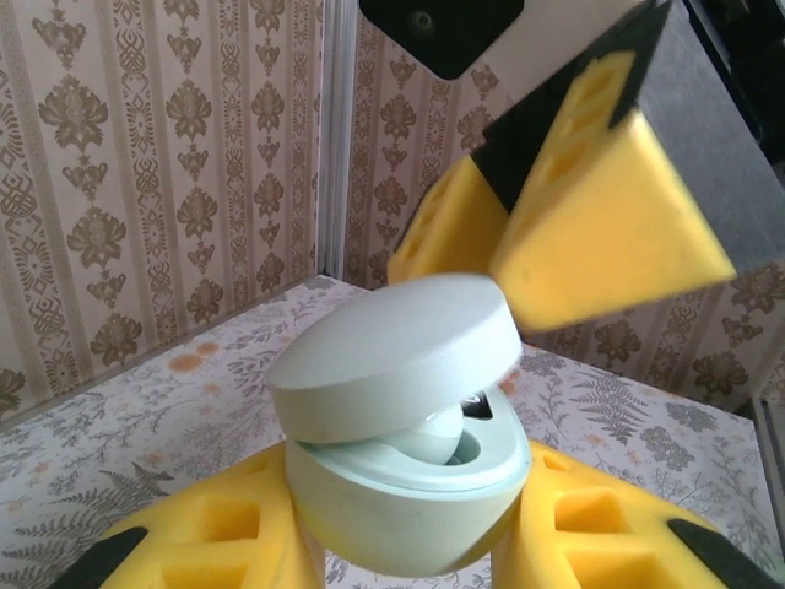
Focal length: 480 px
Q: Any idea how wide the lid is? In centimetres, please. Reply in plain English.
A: Width-wise, the lid comes in at 3.6 centimetres.
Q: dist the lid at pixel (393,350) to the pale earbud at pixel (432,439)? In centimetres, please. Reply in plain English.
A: The direct distance between the lid and the pale earbud works out to 1.4 centimetres.
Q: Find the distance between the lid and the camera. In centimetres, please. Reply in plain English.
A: The lid sits 6.2 centimetres from the camera.
